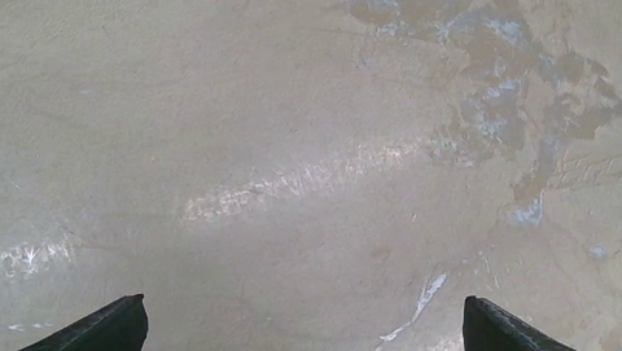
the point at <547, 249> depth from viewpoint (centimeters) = 28.9
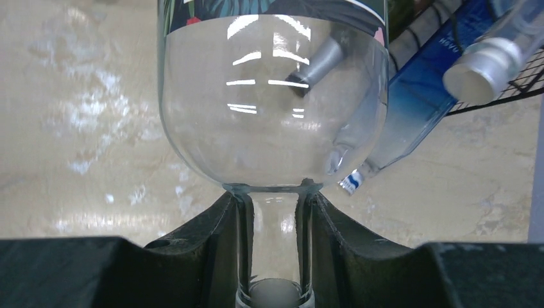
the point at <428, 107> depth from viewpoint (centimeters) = 26.7
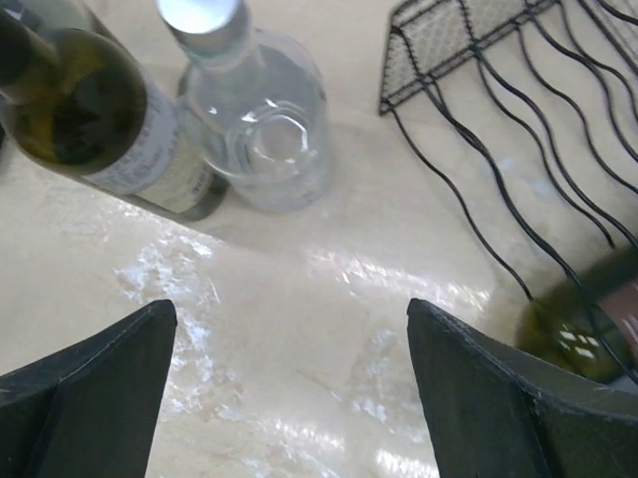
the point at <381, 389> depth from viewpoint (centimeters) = 38.9
